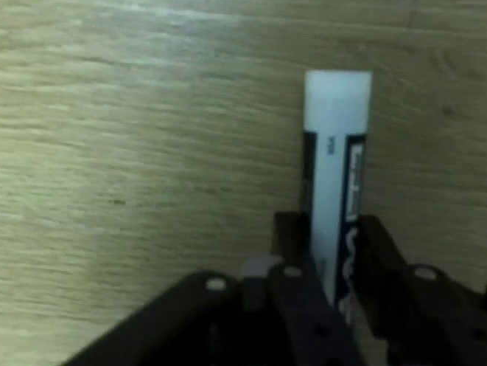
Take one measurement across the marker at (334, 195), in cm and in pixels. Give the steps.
Real size ≈ 1.6 cm
Opposite edges: (302, 194), (360, 197)
Size in pixels = √((360 - 302)² + (197 - 194)²) = 58 px
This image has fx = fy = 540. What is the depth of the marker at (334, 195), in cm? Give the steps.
Distance from the camera = focal length · real size / size in pixels = 540 · 1.6 / 58 = 14.9 cm
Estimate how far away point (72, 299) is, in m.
0.178
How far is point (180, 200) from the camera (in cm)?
17.0
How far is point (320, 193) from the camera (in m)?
0.150
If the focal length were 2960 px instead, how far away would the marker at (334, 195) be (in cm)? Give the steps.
Distance from the camera = focal length · real size / size in pixels = 2960 · 1.6 / 58 = 81.7 cm
